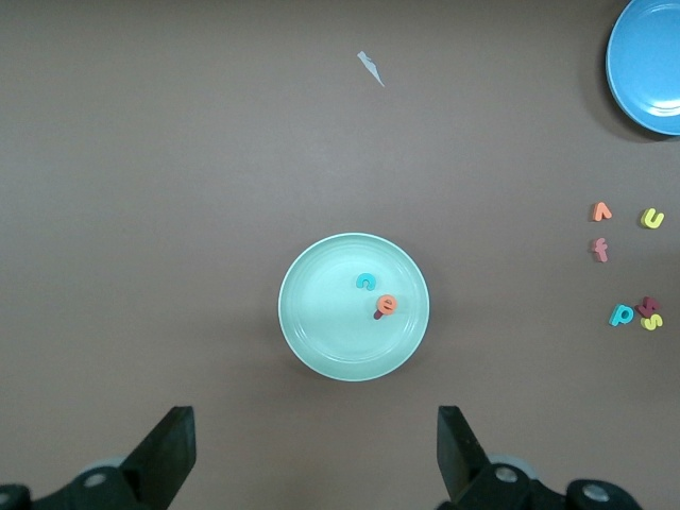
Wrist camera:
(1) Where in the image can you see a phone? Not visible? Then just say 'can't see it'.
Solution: can't see it
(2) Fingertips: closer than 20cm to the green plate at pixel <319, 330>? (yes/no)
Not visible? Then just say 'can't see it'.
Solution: no
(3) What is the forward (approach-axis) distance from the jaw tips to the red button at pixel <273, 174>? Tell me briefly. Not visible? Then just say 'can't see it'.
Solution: can't see it
